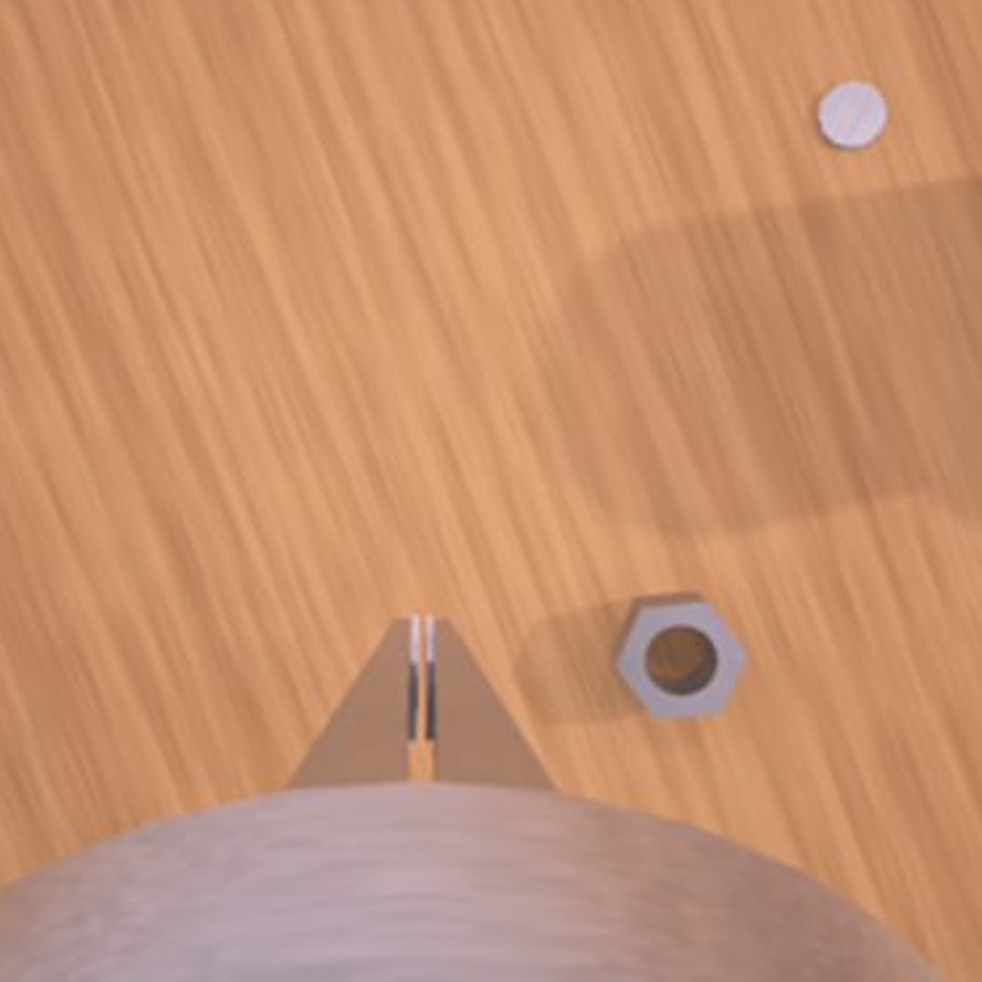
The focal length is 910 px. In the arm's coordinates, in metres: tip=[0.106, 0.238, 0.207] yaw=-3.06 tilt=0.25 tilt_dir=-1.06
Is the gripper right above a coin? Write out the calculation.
Coin: pixel (851, 114)
Going straight down, the gripper lands at: (471, 532)
Error right in the picture ≈ 0.106 m
Error up in the picture ≈ 0.122 m
Picture right, in the arm's axes = (cos(yaw), sin(yaw)) = (cos(-3.06), sin(-3.06)) = (-0.997, -0.082)
Picture up, in the arm's axes = (-sin(yaw), cos(yaw)) = (0.082, -0.997)
Move = error right · picture right + error up · picture up = 0.106 · (-0.997, -0.082) + 0.122 · (0.082, -0.997) = (-0.096, -0.130) m
New position = tip + move = (0.106, 0.238) + (-0.096, -0.130) = (0.010, 0.108) m
Length of the move = √((-0.096)² + (-0.130)²) = 0.162 m
Lined up (within 0.02 m)? 0.162 ≥ 0.02, so no
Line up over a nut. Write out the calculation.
Nut: pixel (685, 688)
Going straight down, the gripper lands at: (471, 532)
Error right in the picture ≈ 0.064 m
Error up in the picture ≈ -0.043 m
Picture right, in the arm's axes = (cos(yaw), sin(yaw)) = (cos(-3.06), sin(-3.06)) = (-0.997, -0.082)
Picture up, in the arm's axes = (-sin(yaw), cos(yaw)) = (0.082, -0.997)
Move = error right · picture right + error up · picture up = 0.064 · (-0.997, -0.082) + (-0.043) · (0.082, -0.997) = (-0.067, 0.038) m
New position = tip + move = (0.106, 0.238) + (-0.067, 0.038) = (0.039, 0.276) m
Length of the move = √((-0.067)² + 0.038²) = 0.077 m
Lined up before moving (within 0.02 m)? 0.077 ≥ 0.02, so no
